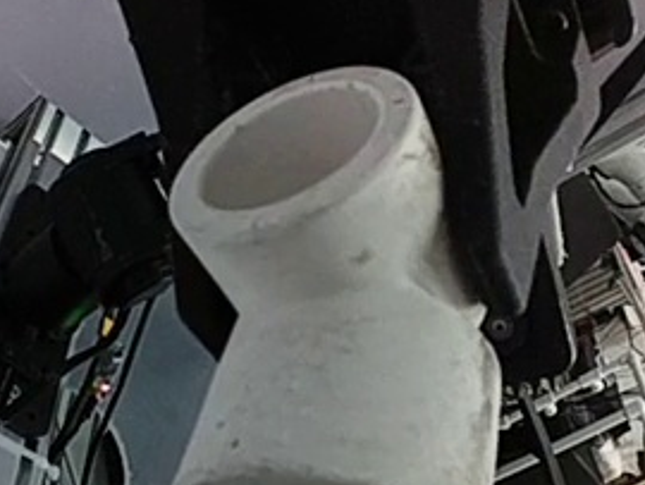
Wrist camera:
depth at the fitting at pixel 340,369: 83 millimeters.
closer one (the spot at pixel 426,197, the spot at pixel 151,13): The spot at pixel 426,197.
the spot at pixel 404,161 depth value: 89 millimeters.
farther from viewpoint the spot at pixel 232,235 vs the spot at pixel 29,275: The spot at pixel 29,275.
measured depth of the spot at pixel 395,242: 89 millimeters.
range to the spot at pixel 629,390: 2485 millimeters.
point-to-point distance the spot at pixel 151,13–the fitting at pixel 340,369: 76 millimeters.
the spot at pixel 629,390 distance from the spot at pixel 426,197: 2630 millimeters.
